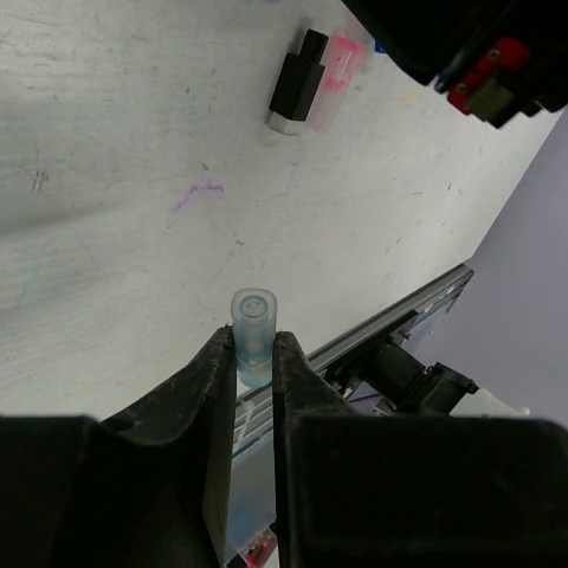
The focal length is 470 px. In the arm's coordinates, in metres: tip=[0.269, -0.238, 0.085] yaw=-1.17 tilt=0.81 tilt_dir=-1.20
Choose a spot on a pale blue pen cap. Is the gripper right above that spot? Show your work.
Pale blue pen cap: pixel (255, 307)
Going straight down, the gripper lands at: (130, 233)
Error right in the image ≈ -0.002 m
Error up in the image ≈ 0.024 m (as if seen from straight overhead; perspective puts the point's pixel below the landing spot)
Image right, in the arm's axes = (cos(yaw), sin(yaw)) = (cos(-1.17), sin(-1.17)) = (0.390, -0.921)
Image up, in the arm's axes = (-sin(yaw), cos(yaw)) = (0.921, 0.390)
Move = error right × image right + error up × image up = -0.002 × (0.390, -0.921) + 0.024 × (0.921, 0.390) = (0.021, 0.011) m
Goal = tip + move = (0.269, -0.238) + (0.021, 0.011) = (0.290, -0.227) m
Distance to move = √(0.021² + 0.011²) = 0.024 m
Lined up (within 0.02 m)? 0.024 ≥ 0.02, so no
